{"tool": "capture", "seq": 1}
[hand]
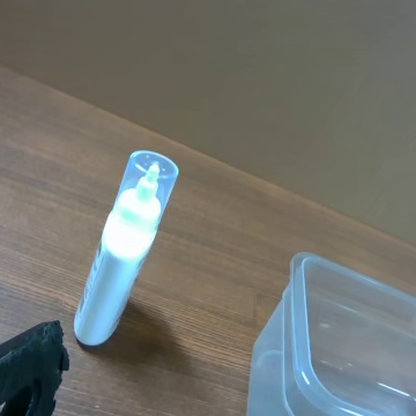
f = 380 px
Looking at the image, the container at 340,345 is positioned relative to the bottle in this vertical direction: down.
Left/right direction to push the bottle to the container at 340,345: right.
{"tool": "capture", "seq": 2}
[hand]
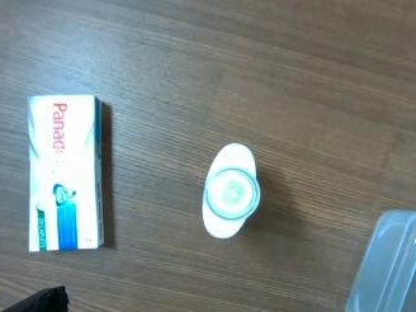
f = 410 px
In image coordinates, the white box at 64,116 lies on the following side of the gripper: left.
